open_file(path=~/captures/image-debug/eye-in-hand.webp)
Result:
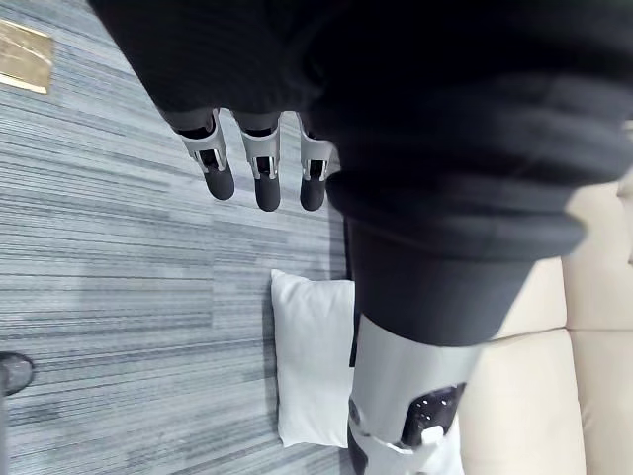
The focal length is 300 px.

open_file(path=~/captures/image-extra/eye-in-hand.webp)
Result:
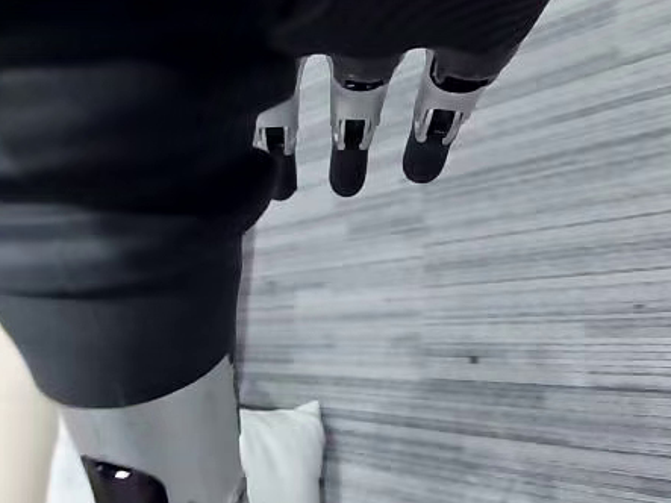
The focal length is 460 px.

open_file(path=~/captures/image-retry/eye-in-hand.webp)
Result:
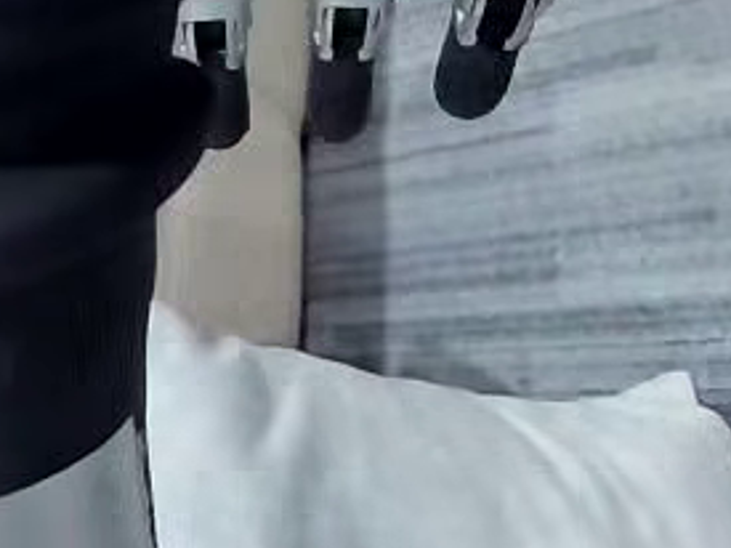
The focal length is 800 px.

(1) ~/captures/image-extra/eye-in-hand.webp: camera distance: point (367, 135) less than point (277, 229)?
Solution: yes
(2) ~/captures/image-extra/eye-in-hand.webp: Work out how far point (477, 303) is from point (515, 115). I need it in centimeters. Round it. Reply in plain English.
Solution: It comes to 26 cm.
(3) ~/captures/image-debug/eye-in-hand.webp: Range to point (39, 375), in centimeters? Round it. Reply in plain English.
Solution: It's roughly 44 cm from the lens.
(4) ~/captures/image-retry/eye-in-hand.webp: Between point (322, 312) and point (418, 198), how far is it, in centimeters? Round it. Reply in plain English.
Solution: They're about 10 cm apart.
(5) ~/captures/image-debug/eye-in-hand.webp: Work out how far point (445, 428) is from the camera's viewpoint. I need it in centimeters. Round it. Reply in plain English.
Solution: Estimated at 8 cm.
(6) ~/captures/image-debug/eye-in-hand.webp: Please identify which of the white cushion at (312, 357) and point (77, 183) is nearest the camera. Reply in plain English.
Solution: Point (77, 183) is the nearer one.
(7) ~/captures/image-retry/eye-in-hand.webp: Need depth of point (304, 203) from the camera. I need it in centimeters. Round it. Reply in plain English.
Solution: That's 60 cm.
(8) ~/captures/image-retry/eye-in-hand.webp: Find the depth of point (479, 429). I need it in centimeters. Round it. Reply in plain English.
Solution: Roughly 36 cm.
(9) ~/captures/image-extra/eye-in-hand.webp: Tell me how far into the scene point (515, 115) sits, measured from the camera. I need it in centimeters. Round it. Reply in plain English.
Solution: Maybe 66 cm.
